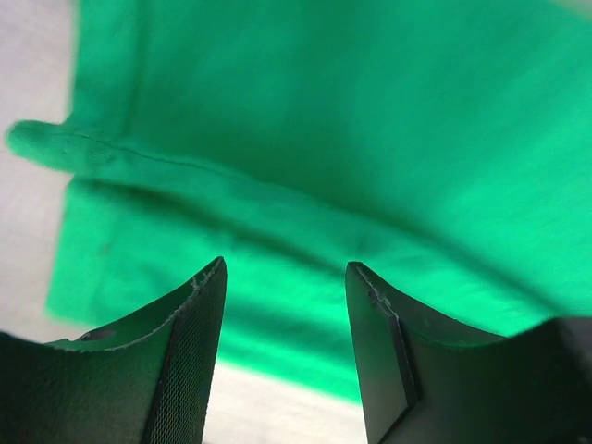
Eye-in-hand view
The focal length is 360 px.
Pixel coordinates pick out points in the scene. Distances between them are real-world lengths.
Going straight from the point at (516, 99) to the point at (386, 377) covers 9.7 cm.
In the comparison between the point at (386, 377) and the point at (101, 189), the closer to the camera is the point at (386, 377).
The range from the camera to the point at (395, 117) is 12.5 cm.
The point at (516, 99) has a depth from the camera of 11.7 cm.
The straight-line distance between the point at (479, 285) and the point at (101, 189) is 17.0 cm.
